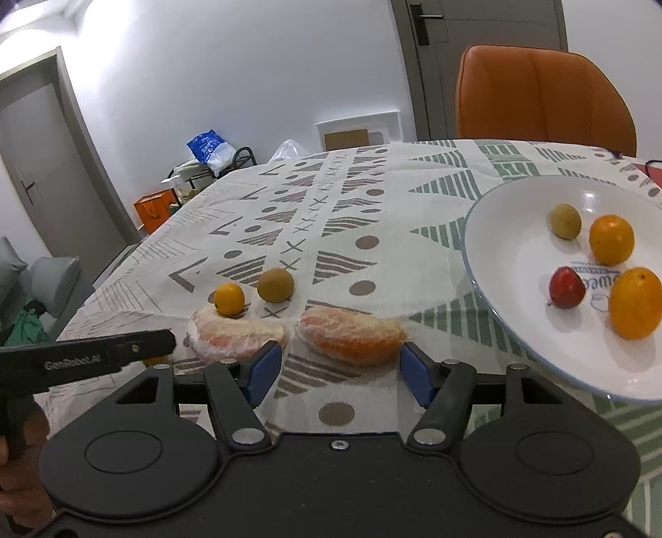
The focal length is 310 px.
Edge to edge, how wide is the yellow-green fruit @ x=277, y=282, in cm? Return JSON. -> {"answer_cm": 2.7}
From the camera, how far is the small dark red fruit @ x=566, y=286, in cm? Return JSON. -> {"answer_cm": 14.0}
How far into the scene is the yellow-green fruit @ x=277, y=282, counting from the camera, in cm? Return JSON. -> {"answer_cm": 21.6}
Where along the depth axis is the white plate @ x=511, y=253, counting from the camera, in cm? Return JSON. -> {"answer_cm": 18.8}
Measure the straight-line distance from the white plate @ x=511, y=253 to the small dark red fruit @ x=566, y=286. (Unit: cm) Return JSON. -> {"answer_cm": 5.3}
